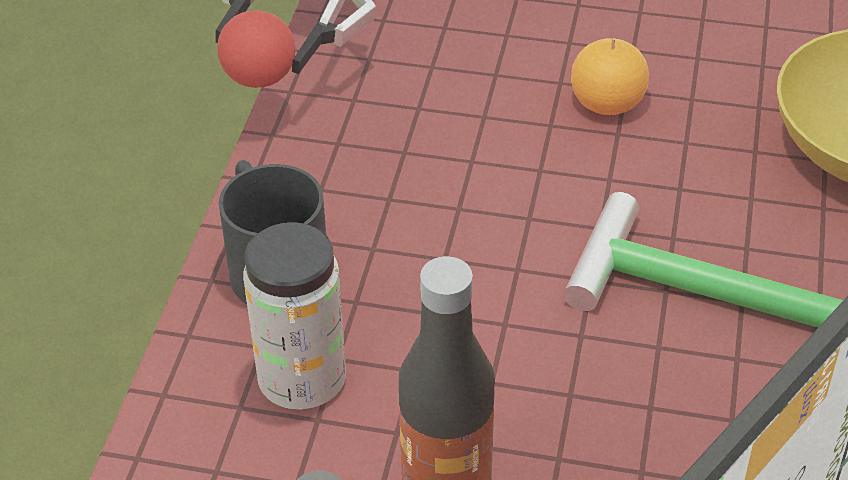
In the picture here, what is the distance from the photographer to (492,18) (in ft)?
4.698

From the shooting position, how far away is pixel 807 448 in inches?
24.02

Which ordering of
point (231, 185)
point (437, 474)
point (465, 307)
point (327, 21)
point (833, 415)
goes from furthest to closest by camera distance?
point (327, 21)
point (231, 185)
point (437, 474)
point (465, 307)
point (833, 415)

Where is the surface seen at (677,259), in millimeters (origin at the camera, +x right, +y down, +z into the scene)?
(194, 15, 1177)

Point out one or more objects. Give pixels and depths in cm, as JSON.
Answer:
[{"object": "hammer", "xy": [680, 272], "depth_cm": 117.2}]

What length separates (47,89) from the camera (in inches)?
94.23

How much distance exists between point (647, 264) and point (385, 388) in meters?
0.226

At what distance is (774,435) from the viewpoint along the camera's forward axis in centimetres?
55.9

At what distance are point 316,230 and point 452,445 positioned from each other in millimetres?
188

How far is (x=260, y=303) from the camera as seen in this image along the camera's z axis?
1.032 meters

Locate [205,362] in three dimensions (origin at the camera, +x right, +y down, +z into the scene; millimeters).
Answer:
(-163, 91, 1143)

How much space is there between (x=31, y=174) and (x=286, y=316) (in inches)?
52.20

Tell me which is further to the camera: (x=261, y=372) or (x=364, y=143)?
(x=364, y=143)

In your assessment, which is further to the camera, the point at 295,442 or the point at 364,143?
the point at 364,143

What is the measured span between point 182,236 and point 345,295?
1.015 metres

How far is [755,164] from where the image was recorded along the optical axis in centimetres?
128.8

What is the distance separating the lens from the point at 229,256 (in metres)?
1.162

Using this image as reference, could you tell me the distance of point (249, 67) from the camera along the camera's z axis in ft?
4.060
